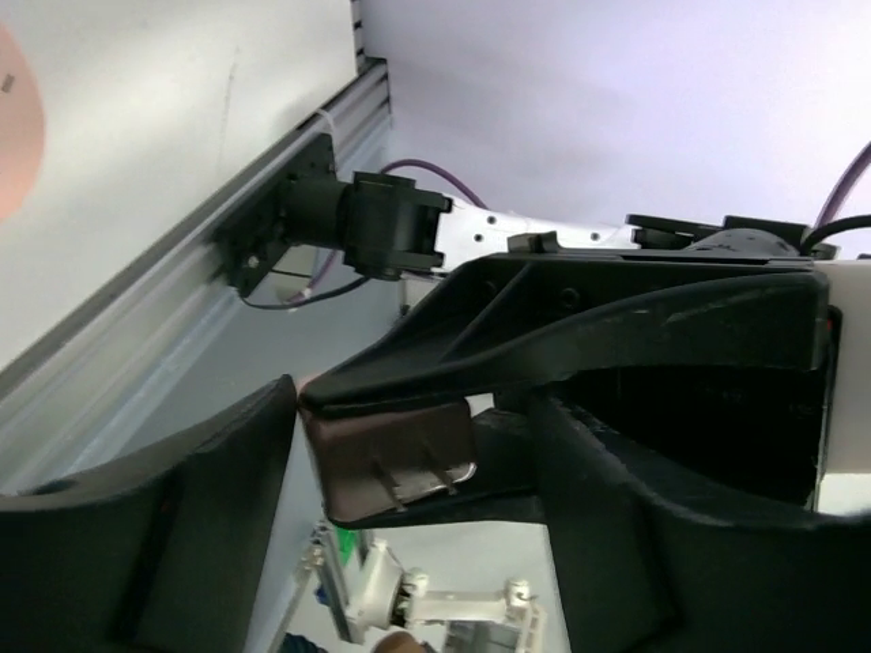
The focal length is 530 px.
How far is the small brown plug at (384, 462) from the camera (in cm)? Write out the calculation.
Actual size ≈ 3.9 cm
Endpoints: (316, 467), (475, 457)
Apparent size = sqrt((475 - 316)^2 + (467 - 457)^2) = 159 px
Depth = focal length * actual size / apparent size = 530 * 3.9 / 159 = 13.0 cm
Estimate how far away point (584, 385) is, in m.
0.158
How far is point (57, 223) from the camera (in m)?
0.283
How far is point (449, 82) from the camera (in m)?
0.660
